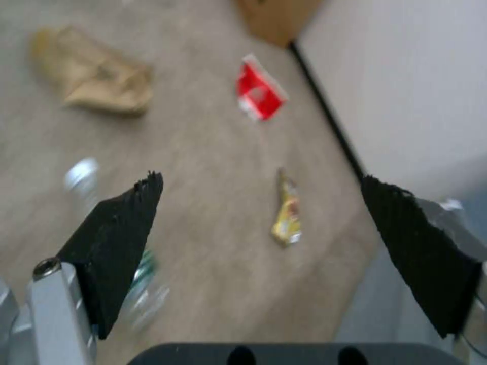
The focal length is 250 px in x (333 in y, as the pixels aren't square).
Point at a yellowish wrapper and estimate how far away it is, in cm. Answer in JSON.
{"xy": [287, 215], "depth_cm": 63.7}
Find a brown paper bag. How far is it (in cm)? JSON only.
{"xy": [94, 76], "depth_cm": 40.3}
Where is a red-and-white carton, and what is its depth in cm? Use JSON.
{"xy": [258, 91], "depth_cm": 75.4}
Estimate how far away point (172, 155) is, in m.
0.49
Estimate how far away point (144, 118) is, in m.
0.48
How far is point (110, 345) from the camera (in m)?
0.31
